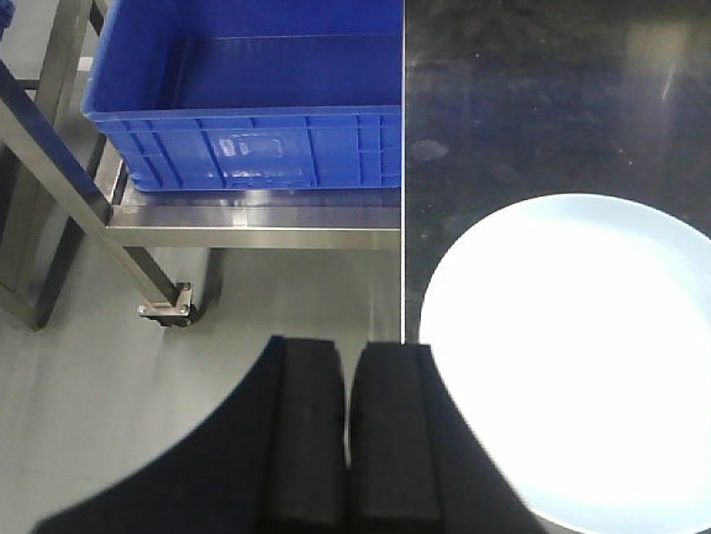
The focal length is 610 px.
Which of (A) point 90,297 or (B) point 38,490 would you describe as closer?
(B) point 38,490

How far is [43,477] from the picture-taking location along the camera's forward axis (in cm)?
112.6

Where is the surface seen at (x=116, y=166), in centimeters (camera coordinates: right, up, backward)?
(-36.0, 15.2, -91.1)

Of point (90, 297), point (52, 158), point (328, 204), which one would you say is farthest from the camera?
point (90, 297)

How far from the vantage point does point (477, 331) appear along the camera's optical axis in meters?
0.352

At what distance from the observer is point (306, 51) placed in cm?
101.4

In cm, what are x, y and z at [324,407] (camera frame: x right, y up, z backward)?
(-0.5, -2.2, -9.7)

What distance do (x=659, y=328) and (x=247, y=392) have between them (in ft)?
1.022

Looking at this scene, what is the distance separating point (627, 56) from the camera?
17.34 inches

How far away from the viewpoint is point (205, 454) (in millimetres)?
81

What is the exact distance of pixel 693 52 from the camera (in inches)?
17.28

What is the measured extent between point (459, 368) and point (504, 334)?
0.108 ft

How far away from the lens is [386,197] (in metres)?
0.871

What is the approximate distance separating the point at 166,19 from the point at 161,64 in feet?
0.265

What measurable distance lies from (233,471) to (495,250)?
12.32 inches

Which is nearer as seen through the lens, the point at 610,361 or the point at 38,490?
the point at 610,361

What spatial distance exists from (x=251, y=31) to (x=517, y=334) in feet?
2.789

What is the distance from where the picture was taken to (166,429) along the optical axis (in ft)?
3.787

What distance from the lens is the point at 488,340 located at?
34.9 cm

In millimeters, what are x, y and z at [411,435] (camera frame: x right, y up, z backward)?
(8, -24, -90)

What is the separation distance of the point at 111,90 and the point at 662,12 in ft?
2.185

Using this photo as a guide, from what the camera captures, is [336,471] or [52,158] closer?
[336,471]

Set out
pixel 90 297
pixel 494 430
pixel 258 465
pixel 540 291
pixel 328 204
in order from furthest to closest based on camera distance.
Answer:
pixel 90 297 → pixel 328 204 → pixel 540 291 → pixel 494 430 → pixel 258 465
